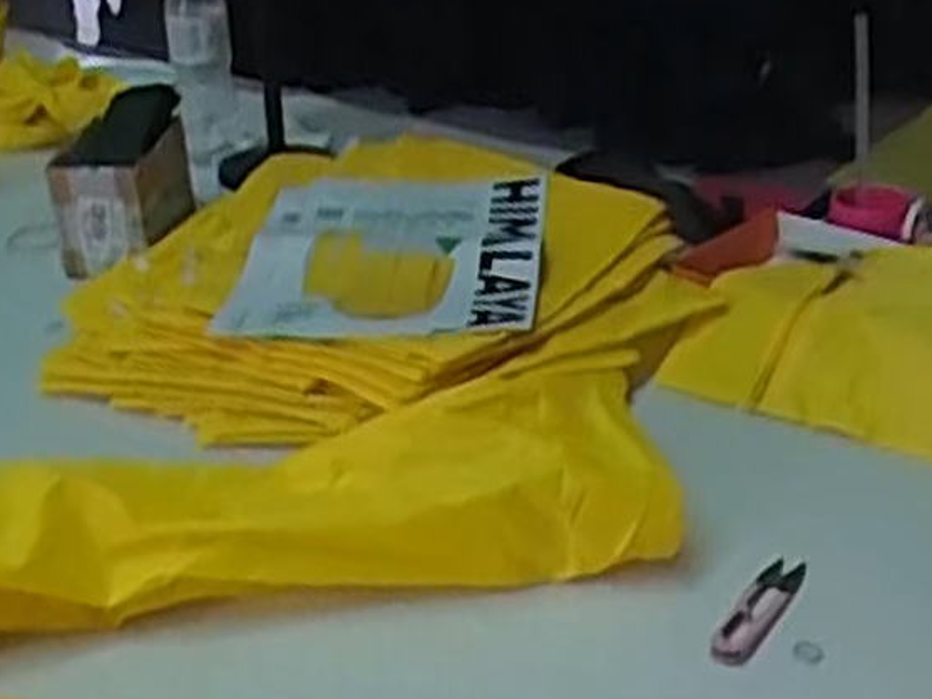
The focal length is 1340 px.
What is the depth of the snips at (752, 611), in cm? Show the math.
Edge pixels: (799, 560), (723, 665)
Real size ≈ 7.1 cm
Size in the image = √((799 - 723)² + (665 - 560)²) = 130 px
Distance from the camera = focal length · real size / size in the image = 1340 · 7.1 / 130 = 73.2 cm
